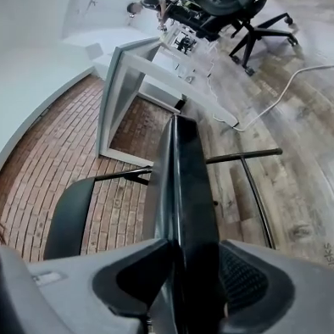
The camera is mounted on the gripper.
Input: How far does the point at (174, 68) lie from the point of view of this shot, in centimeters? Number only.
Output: 302.4
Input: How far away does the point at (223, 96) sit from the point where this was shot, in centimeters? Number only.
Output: 95.0
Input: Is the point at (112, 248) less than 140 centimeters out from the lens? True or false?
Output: true
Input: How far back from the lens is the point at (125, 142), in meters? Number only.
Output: 1.226
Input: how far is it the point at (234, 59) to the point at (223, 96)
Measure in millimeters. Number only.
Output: 423
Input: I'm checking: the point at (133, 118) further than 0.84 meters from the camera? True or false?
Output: true
